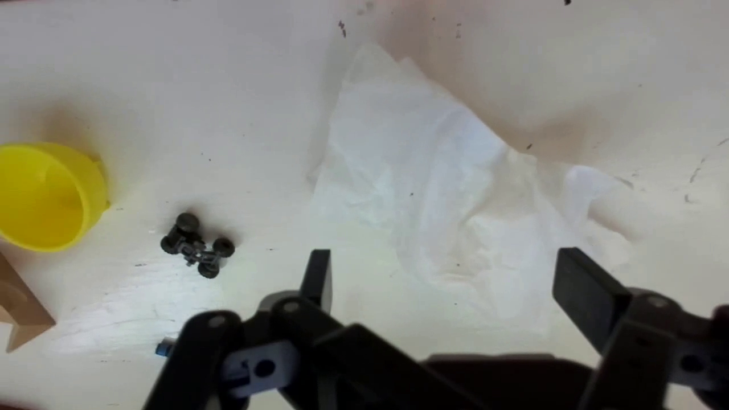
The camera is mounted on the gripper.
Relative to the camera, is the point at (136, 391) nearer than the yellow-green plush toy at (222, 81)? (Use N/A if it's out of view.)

N/A

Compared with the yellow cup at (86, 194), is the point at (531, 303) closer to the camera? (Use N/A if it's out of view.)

No.

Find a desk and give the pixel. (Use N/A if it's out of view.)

(238, 102)

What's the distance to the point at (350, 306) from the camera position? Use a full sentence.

The distance between the lens and the point at (350, 306) is 28.1 cm.

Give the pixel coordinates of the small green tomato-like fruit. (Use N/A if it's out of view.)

N/A

